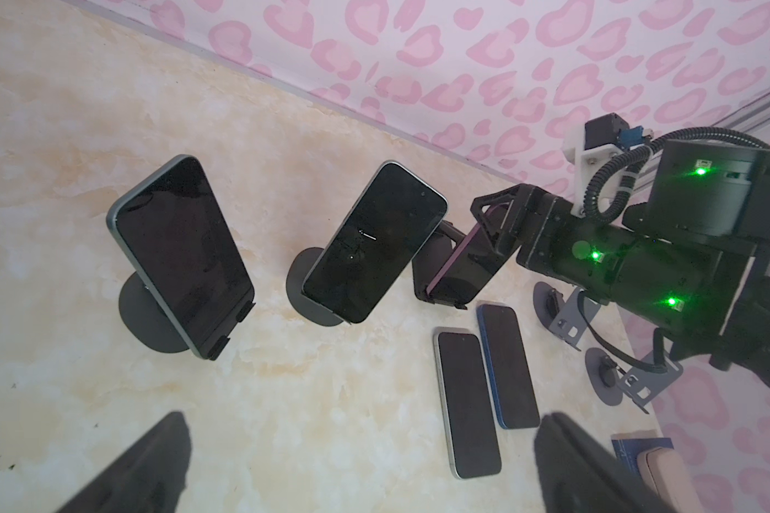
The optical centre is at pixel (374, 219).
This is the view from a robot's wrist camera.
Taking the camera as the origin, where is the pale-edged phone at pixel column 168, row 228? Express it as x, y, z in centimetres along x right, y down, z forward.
-12.8, 0.4, 24.6
